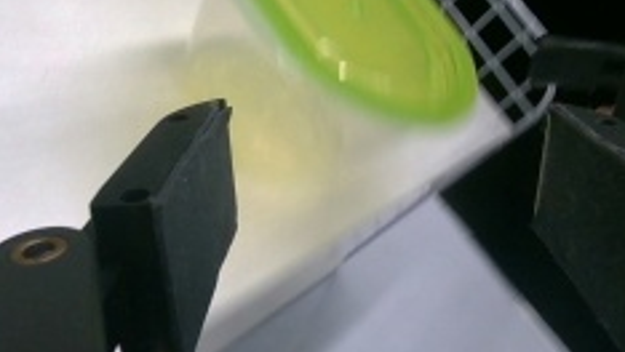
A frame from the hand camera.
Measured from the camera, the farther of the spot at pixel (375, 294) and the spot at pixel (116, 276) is the spot at pixel (375, 294).
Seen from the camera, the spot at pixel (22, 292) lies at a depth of 68 millimetres.
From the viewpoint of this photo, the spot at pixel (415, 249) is 574 millimetres away.
